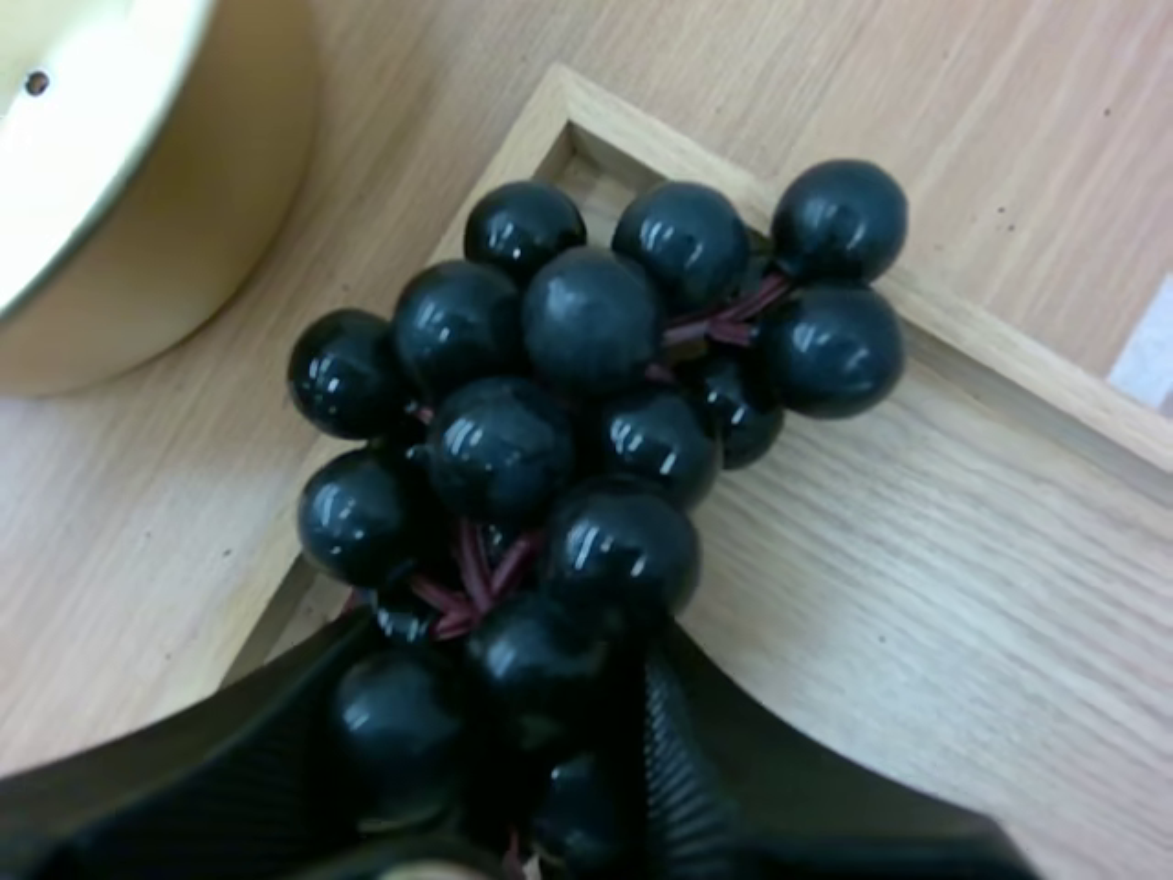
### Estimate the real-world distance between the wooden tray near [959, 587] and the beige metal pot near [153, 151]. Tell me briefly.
Around 14.9 centimeters, point to point.

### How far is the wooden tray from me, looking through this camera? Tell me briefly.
13.6 centimeters or so.

